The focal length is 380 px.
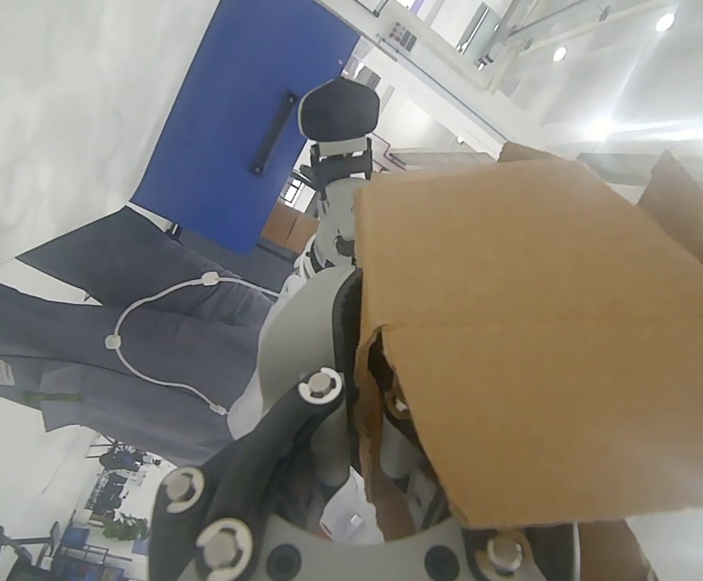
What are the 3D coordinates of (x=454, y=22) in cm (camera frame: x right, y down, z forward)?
(163.8, -428.0, 591.0)

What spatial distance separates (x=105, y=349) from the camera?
0.660 metres

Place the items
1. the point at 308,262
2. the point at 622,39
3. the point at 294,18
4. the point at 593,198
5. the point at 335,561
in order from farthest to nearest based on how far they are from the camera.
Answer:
the point at 622,39
the point at 294,18
the point at 308,262
the point at 593,198
the point at 335,561

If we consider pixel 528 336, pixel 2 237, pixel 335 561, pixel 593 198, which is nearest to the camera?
pixel 335 561

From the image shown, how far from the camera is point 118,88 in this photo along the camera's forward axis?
0.333m

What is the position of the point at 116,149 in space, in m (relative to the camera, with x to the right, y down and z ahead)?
(-0.244, -0.146, 0.394)

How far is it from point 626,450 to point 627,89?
6.400 metres

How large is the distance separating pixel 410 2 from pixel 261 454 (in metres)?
7.074

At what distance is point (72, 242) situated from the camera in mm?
742

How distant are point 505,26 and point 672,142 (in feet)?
10.751

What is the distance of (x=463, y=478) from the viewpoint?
62mm

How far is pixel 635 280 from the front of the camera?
0.085 m

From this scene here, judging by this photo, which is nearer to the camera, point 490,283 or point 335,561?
point 335,561

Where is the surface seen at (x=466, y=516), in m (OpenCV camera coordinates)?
(0.019, 0.037, 0.059)

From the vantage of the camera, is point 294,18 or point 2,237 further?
point 294,18

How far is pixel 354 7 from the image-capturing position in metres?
5.314

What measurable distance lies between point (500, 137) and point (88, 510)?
7281 millimetres

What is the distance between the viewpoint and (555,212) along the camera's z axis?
0.103m

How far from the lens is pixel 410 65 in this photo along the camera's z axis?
5.623m

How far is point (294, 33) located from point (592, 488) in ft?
2.207

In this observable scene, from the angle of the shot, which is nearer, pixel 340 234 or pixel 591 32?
pixel 340 234

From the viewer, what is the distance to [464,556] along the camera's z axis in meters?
0.058

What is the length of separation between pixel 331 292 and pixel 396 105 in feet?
23.817
